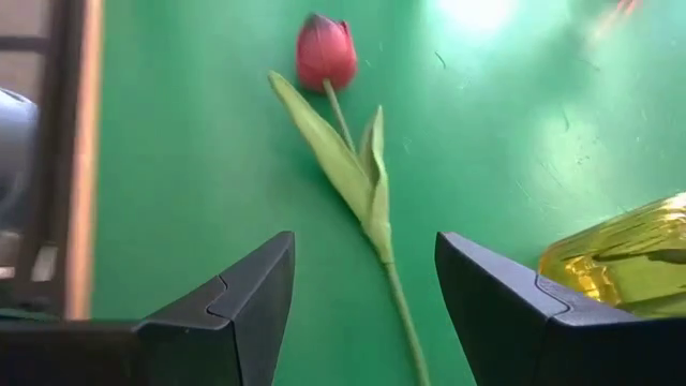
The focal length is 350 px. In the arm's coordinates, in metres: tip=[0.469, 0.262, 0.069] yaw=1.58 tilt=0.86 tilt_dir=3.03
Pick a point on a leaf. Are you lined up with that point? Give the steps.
Leaf: pixel (339, 162)
Spot straight below the gripper: (342, 293)
Offset right in the picture: about -0.004 m
Offset up in the picture: about 0.062 m
Picture right, in the arm's axes = (cos(yaw), sin(yaw)) = (cos(1.58), sin(1.58)) = (-0.009, 1.000)
Picture up, in the arm's axes = (-sin(yaw), cos(yaw)) = (-1.000, -0.009)
Move = offset right * picture right + offset up * picture up = -0.004 * (-0.009, 1.000) + 0.062 * (-1.000, -0.009) = (-0.062, -0.005) m
Target = tip + move = (0.469, 0.262) + (-0.062, -0.005) = (0.407, 0.257) m
Distance to move = sqrt((-0.062)^2 + (-0.005)^2) = 0.062 m
Lined up (within 0.02 m)? 0.062 >= 0.02, so no
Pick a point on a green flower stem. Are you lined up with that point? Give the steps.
Green flower stem: pixel (327, 82)
Spot straight below the gripper: (342, 293)
Offset right in the picture: about -0.012 m
Offset up in the picture: about 0.116 m
Picture right, in the arm's axes = (cos(yaw), sin(yaw)) = (cos(1.58), sin(1.58)) = (-0.009, 1.000)
Picture up, in the arm's axes = (-sin(yaw), cos(yaw)) = (-1.000, -0.009)
Move = offset right * picture right + offset up * picture up = -0.012 * (-0.009, 1.000) + 0.116 * (-1.000, -0.009) = (-0.116, -0.013) m
Target = tip + move = (0.469, 0.262) + (-0.116, -0.013) = (0.353, 0.249) m
Distance to move = sqrt((-0.116)^2 + (-0.013)^2) = 0.117 m
Lined up (within 0.02 m)? 0.117 >= 0.02, so no
